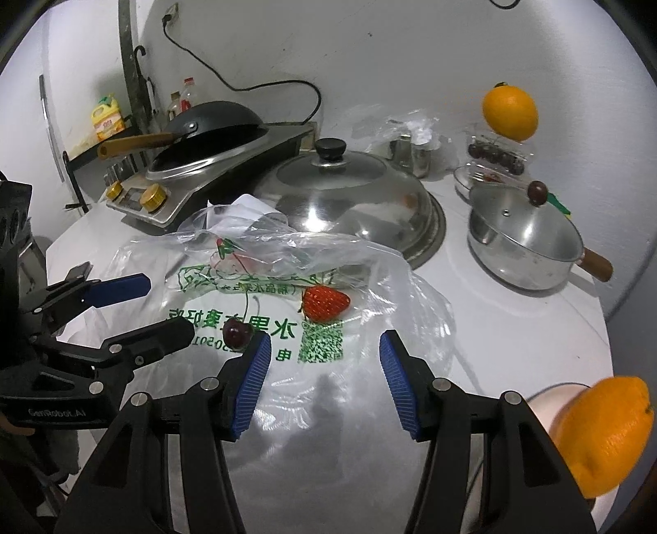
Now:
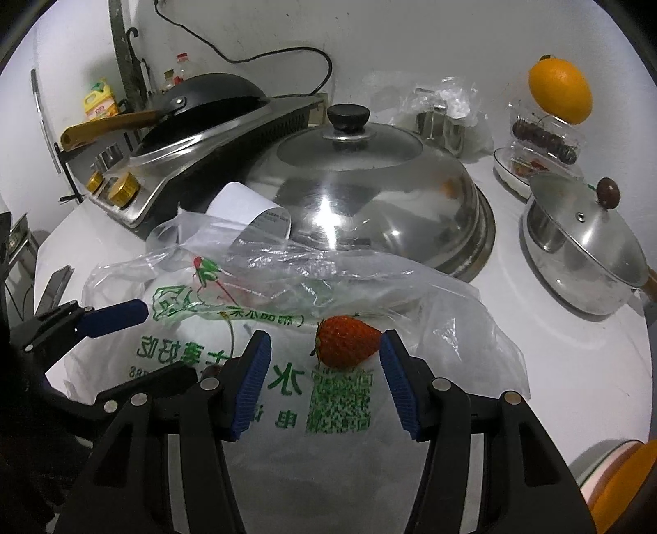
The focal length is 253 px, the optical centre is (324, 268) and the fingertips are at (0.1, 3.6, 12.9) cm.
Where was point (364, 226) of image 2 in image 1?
[341, 227]
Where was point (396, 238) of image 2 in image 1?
[365, 236]
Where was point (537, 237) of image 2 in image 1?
[476, 234]
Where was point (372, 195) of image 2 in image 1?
[349, 207]
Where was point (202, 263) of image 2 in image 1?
[223, 242]
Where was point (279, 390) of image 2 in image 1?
[279, 336]
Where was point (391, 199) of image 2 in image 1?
[363, 209]
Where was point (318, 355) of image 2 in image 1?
[304, 311]
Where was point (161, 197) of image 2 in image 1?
[186, 206]
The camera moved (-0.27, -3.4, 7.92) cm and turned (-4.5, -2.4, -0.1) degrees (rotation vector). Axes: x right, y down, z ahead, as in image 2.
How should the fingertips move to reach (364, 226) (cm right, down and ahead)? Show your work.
Same point in image 1: (341, 227)
Lens distortion: small
Corrected for the turn = (341, 227) rotated by (4.5, 2.4, 0.1) degrees = (352, 206)
Shift in y = 206 − 226 = -20 px
Pixels from centre = 206 − 268 = -62 px
Depth = (focal length × move down − pixels from centre × move ahead) / shift = (253 × (-3.4) − (-62) × 7.92) / (-20) = (-860.2 − (-491.04)) / (-20) = -369.16 / (-20) = 18.5 cm
Right of the camera = (x − centre x) × depth / focal length = (364 − 324) × 18.5 / 253 = 2.9 cm
Down from the camera = (y − centre y) × depth / focal length = (226 − 268) × 18.5 / 253 = -3.1 cm
From the fingertips = (right, down, depth) − fingertips = (2.9, -3.1, 18.5) − (0.1, 3.6, 12.9) = (2.8, -6.7, 5.6) cm
Between the fingers? no
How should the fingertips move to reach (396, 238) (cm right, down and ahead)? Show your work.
Same point in image 1: (365, 236)
Lens distortion: small
Corrected for the turn = (365, 236) rotated by (4.5, 2.4, 0.1) degrees = (377, 215)
Shift in y = 215 − 238 = -23 px
Pixels from centre = 215 − 268 = -53 px
Depth = (focal length × move down − pixels from centre × move ahead) / shift = (253 × (-3.4) − (-53) × 7.92) / (-23) = (-860.2 − (-419.76)) / (-23) = -440.44 / (-23) = 19.1 cm
Right of the camera ≈ 5.6 cm
Down from the camera ≈ -2.4 cm
From the fingertips = (right, down, depth) − fingertips = (5.6, -2.4, 19.1) − (0.1, 3.6, 12.9) = (5.5, -6.0, 6.2) cm
Between the fingers? no
